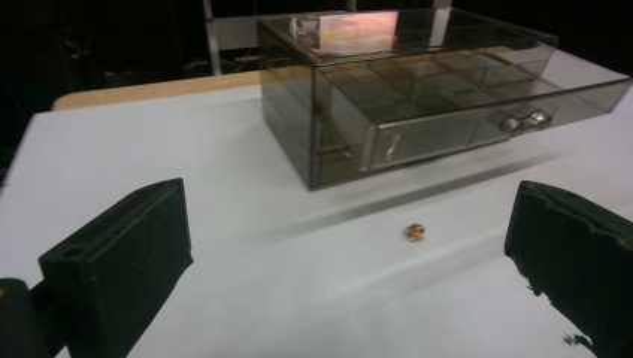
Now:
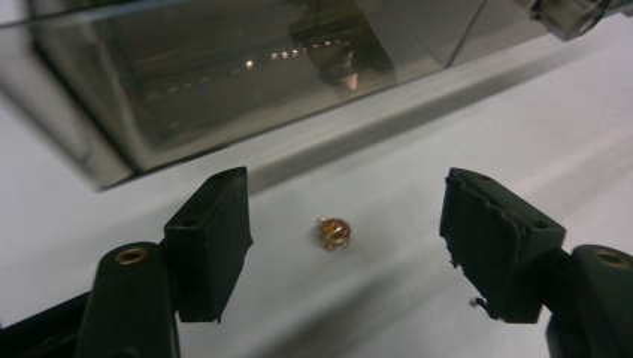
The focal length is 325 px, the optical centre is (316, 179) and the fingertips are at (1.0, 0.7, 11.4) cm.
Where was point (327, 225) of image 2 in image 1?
[412, 227]
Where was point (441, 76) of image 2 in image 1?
[461, 159]
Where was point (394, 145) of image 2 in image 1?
[442, 197]
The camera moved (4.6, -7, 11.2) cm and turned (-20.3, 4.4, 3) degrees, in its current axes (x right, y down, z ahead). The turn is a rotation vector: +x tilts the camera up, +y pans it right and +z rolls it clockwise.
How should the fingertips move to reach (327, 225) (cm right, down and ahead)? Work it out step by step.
Same point in image 1: (412, 227)
Lens distortion: small
Corrected for the turn = (412, 227) rotated by (20.3, -4.4, -3) degrees = (386, 106)
Shift in y = 106 - 225 = -119 px
Pixels from centre = 106 - 179 = -73 px
Depth = (focal length · move down - pixels from centre · move ahead) / shift = (325 · (-7) - (-73) · 11.2) / (-119) = (-2275 - (-817.6)) / (-119) = -1457.4 / (-119) = 12.2 cm
Right of the camera = (x - centre x) · depth / focal length = (327 - 316) · 12.2 / 325 = 0.4 cm
Down from the camera = (y - centre y) · depth / focal length = (225 - 179) · 12.2 / 325 = 1.7 cm
Offset = (right, down, depth) - fingertips = (0.4, 1.7, 12.2) - (1.0, 0.7, 11.4) = (-0.6, 1.0, 0.8) cm
Between the fingers? maybe
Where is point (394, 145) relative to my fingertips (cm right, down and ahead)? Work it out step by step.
Same point in image 1: (442, 197)
Lens distortion: small
Corrected for the turn = (442, 197) rotated by (20.3, -4.4, -3) degrees = (417, 74)
Shift in y = 74 - 145 = -71 px
Pixels from centre = 74 - 179 = -105 px
Depth = (focal length · move down - pixels from centre · move ahead) / shift = (325 · (-7) - (-105) · 11.2) / (-71) = (-2275 - (-1176)) / (-71) = -1099 / (-71) = 15.5 cm
Right of the camera = (x - centre x) · depth / focal length = (394 - 316) · 15.5 / 325 = 3.7 cm
Down from the camera = (y - centre y) · depth / focal length = (145 - 179) · 15.5 / 325 = -1.6 cm
Offset = (right, down, depth) - fingertips = (3.7, -1.6, 15.5) - (1.0, 0.7, 11.4) = (2.7, -2.3, 4.1) cm
Between the fingers? no
